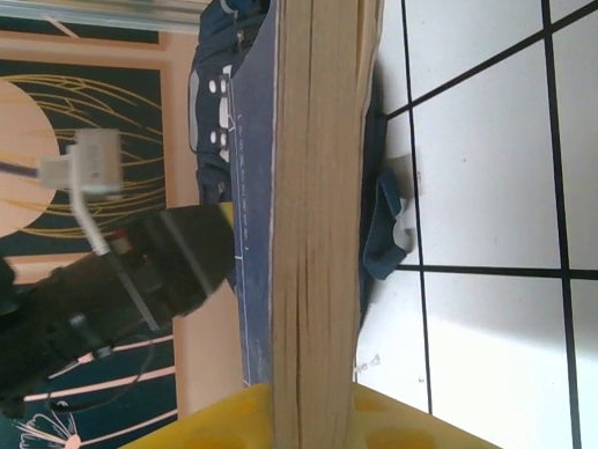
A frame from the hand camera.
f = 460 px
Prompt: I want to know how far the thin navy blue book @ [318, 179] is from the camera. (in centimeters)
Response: around 6.4 centimeters

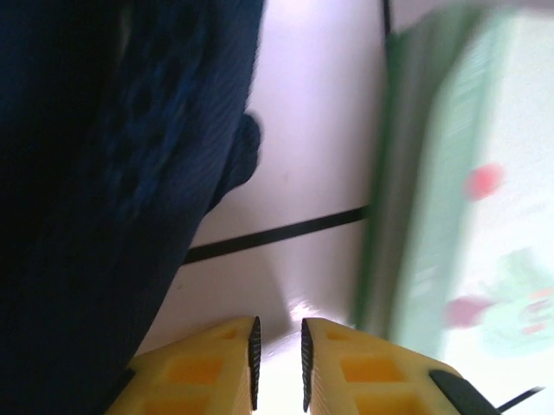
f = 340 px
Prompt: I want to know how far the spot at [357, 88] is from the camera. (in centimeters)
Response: around 9.7 centimeters

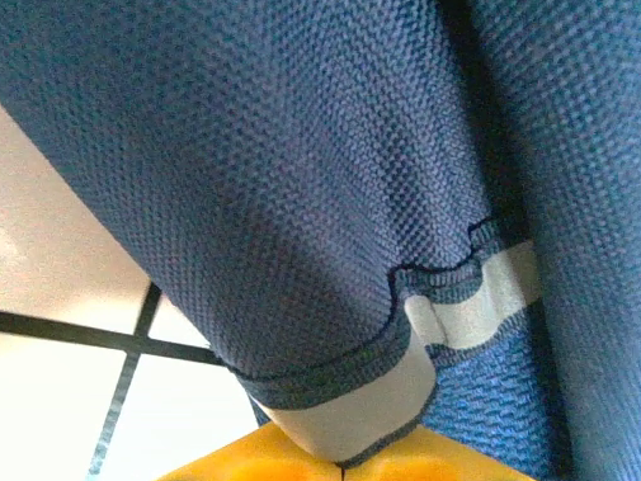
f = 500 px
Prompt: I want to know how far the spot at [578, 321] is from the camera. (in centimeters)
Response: around 6.9 centimeters

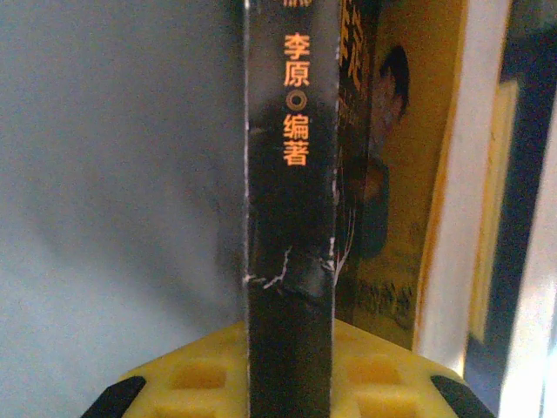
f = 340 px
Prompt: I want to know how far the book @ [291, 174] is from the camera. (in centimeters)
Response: around 5.0 centimeters

